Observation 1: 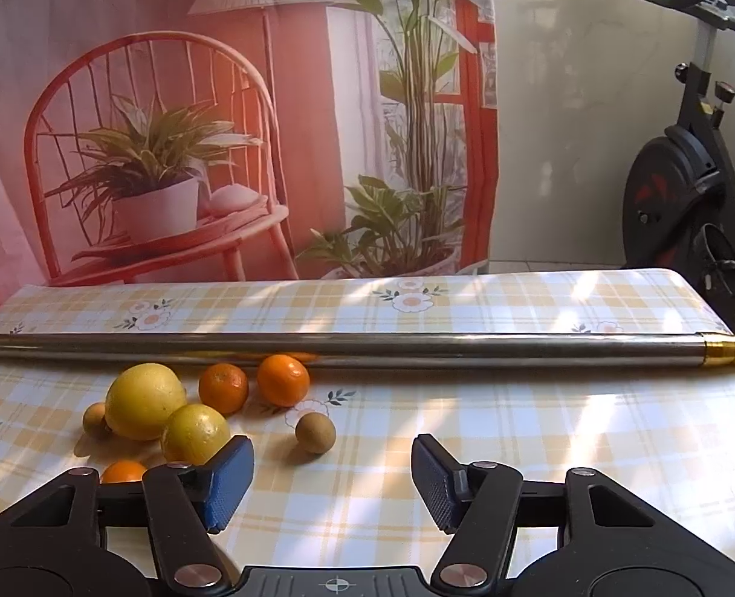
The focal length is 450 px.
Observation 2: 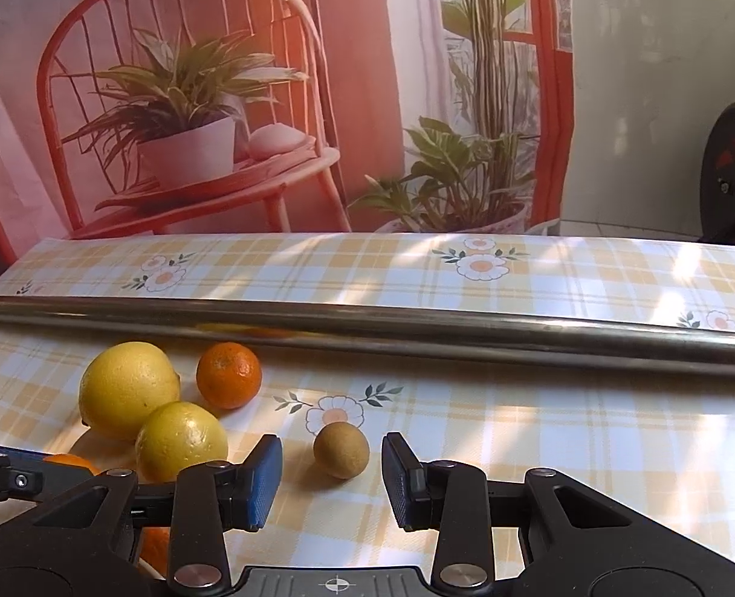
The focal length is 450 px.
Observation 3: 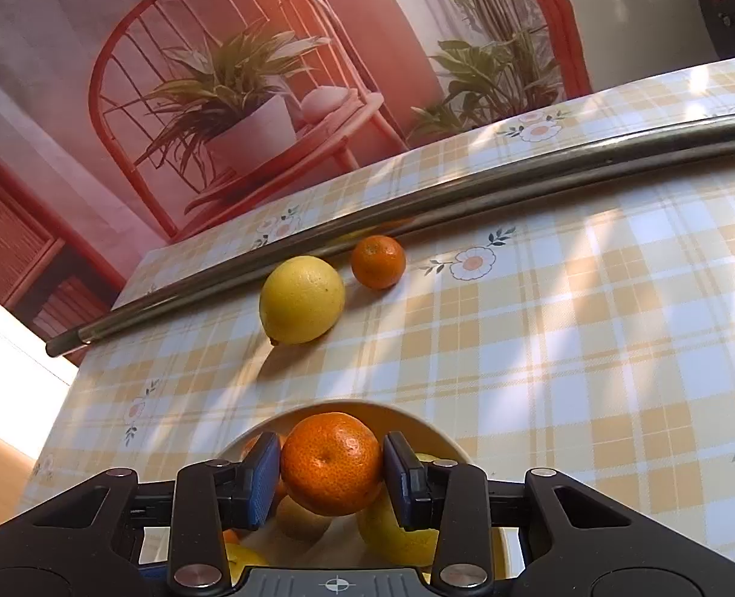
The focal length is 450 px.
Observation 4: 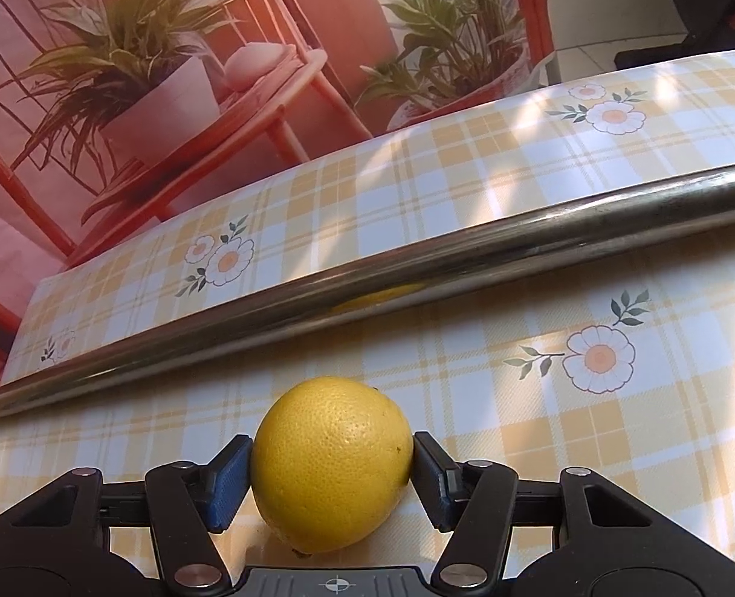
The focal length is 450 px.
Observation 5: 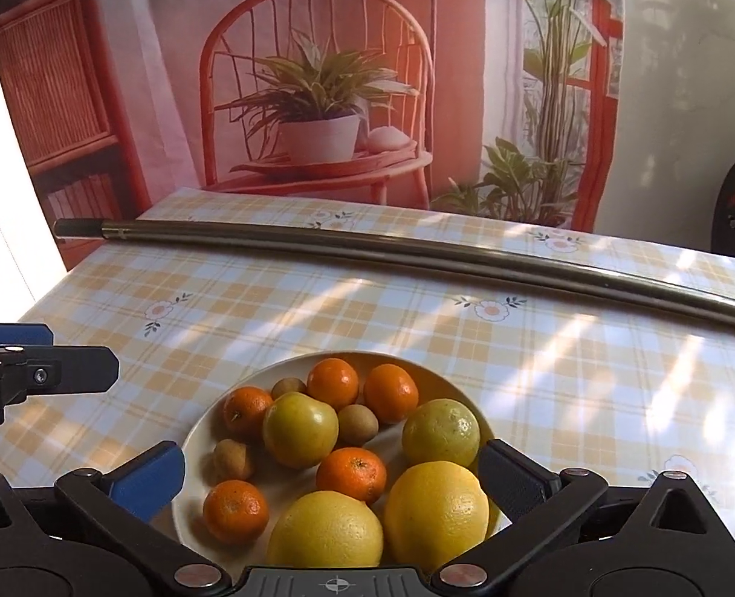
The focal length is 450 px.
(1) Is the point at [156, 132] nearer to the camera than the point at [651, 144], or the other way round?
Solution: The closer one is the point at [156, 132].
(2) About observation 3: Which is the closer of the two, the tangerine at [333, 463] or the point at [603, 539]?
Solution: The point at [603, 539], I think.
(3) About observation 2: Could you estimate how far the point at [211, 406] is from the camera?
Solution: Around 24.7 centimeters.
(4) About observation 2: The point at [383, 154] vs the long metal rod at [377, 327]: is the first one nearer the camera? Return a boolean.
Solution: false
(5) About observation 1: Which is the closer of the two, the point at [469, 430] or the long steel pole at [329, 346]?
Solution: Should be the point at [469, 430].
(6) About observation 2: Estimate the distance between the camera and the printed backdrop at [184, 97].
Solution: Estimated at 53.1 centimeters.
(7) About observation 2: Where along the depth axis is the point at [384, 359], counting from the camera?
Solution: It's about 26.2 centimeters away.
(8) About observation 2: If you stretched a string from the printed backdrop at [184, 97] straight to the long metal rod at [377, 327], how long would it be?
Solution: My estimate is 47.5 centimeters.
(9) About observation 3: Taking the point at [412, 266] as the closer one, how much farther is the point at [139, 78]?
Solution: I'd say 22.1 centimeters.
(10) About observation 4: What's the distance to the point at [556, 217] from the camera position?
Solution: 17.3 centimeters.
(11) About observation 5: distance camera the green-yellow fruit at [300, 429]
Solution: About 24.5 centimeters.
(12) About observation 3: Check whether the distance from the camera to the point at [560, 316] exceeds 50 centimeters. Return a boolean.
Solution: false
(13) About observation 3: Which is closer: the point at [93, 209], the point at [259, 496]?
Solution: Should be the point at [259, 496].
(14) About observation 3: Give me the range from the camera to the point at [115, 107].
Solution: Estimated at 54.3 centimeters.
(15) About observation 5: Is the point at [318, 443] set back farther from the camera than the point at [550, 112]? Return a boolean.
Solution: false
